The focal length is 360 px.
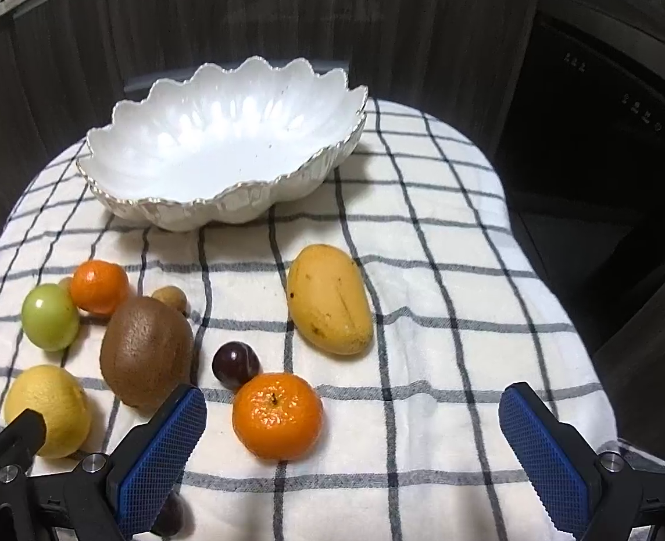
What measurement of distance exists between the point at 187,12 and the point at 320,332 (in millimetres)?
813

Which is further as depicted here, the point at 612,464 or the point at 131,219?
the point at 131,219

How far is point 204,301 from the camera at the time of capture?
246 millimetres

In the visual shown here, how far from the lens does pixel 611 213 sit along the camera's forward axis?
431 mm

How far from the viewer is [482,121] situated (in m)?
0.816

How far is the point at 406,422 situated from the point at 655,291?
0.416 meters

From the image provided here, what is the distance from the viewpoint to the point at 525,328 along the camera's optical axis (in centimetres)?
23.1

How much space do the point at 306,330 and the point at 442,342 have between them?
89 mm

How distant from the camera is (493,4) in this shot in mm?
575

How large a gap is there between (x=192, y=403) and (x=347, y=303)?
125mm

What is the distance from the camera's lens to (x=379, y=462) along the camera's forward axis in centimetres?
17.5

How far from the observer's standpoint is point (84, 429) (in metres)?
0.155

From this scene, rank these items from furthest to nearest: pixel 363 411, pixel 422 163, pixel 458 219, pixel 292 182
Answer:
pixel 422 163
pixel 458 219
pixel 292 182
pixel 363 411

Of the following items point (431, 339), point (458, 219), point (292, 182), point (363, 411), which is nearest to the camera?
point (363, 411)

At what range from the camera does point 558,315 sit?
0.784 ft

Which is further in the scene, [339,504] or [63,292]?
[63,292]

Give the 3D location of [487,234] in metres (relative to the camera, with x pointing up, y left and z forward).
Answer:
(0.032, -0.135, 0.294)

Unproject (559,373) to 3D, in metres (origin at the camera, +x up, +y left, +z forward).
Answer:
(-0.071, -0.157, 0.206)

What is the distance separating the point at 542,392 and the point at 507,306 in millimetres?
72

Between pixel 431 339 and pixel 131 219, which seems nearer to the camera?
pixel 431 339

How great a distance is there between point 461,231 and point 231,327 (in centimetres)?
20.2

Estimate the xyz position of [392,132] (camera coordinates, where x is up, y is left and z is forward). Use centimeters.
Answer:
(16.6, -7.0, 40.5)

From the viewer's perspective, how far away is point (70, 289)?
0.689 feet
